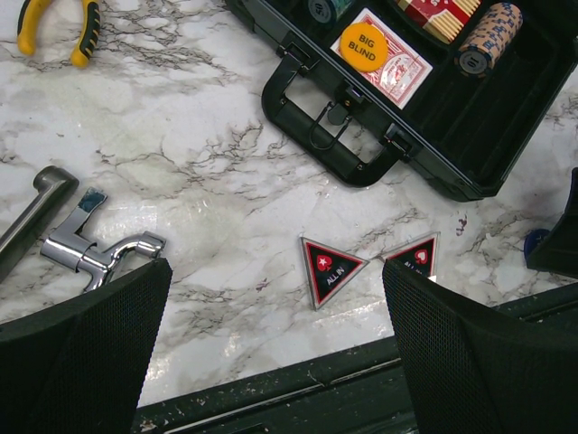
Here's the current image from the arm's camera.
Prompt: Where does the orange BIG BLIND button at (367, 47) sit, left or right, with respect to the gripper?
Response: right

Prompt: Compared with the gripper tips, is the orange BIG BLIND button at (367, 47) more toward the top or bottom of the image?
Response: top

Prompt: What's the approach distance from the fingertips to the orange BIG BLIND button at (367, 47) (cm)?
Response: roughly 26.2 cm

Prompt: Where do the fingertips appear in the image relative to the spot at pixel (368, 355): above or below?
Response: above

